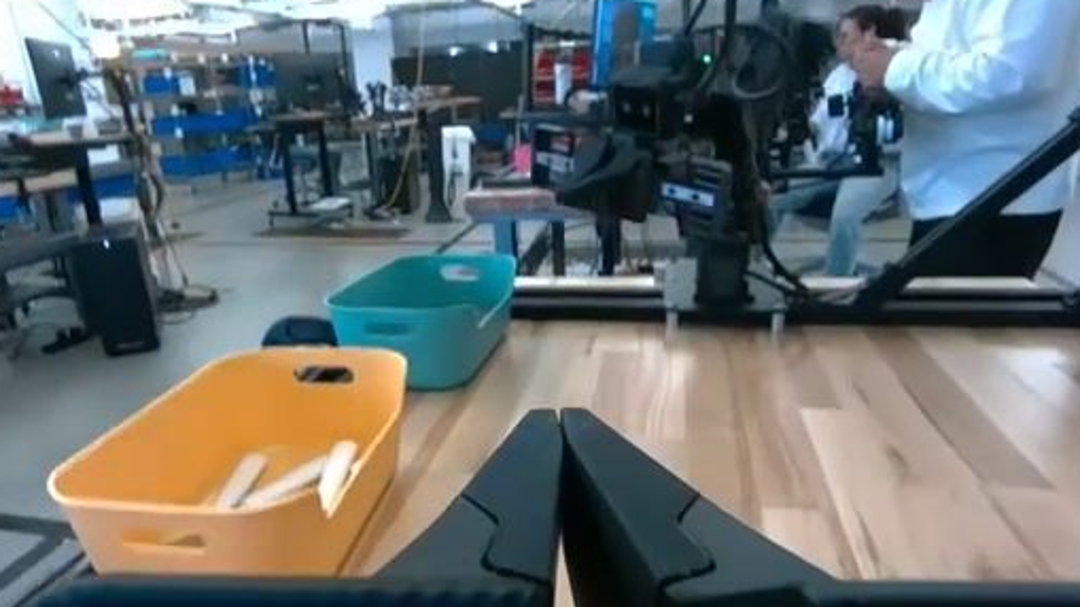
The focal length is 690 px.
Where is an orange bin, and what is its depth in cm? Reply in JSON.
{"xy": [276, 402], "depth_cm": 49.7}
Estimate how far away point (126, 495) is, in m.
0.402
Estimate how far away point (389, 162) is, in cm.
570.0
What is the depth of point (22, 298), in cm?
356.6
